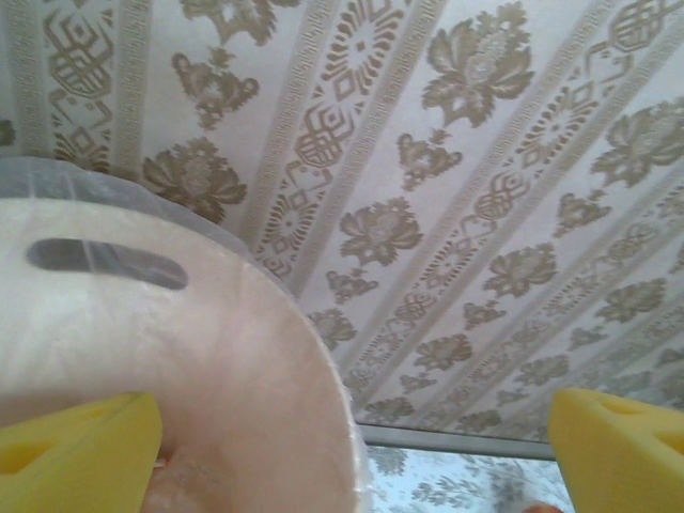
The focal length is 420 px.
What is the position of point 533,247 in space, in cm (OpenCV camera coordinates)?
(16.0, -0.8, 35.2)

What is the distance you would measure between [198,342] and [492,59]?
263 mm

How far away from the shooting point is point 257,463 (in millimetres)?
279

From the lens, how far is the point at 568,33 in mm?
232

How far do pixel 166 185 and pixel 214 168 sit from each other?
3.7cm

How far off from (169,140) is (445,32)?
177 millimetres

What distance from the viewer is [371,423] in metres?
0.561

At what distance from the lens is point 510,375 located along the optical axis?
1.644 feet

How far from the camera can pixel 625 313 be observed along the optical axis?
428 millimetres

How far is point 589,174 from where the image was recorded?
303 mm

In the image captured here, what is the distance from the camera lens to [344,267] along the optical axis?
353mm

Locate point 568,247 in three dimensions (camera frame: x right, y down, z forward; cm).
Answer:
(19.1, -0.8, 35.5)

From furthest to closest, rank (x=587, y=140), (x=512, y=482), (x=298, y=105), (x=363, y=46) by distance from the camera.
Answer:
(x=512, y=482) > (x=587, y=140) > (x=298, y=105) > (x=363, y=46)

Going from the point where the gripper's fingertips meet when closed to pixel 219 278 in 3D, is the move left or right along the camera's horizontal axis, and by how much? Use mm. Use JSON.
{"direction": "left", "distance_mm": 78}

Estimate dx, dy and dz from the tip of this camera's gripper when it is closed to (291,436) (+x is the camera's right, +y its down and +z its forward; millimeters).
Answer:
(-34, 71, 149)

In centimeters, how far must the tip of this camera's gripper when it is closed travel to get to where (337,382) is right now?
12.0

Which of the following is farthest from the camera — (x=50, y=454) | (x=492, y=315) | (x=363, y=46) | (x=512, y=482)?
(x=512, y=482)

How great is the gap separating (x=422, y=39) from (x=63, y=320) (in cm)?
28.7

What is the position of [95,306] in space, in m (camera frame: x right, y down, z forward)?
(-0.166, 0.033, 0.275)

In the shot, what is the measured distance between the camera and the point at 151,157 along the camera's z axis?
26.8 centimetres

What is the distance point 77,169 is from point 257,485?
0.733ft

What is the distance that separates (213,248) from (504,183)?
8.21 inches

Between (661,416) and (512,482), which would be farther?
(512,482)

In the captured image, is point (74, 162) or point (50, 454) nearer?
point (50, 454)

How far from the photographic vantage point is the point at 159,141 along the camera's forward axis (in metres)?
0.261

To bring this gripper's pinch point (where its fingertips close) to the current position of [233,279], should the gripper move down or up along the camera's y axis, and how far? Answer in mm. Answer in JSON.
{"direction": "up", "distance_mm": 21}

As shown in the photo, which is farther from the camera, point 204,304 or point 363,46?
point 204,304
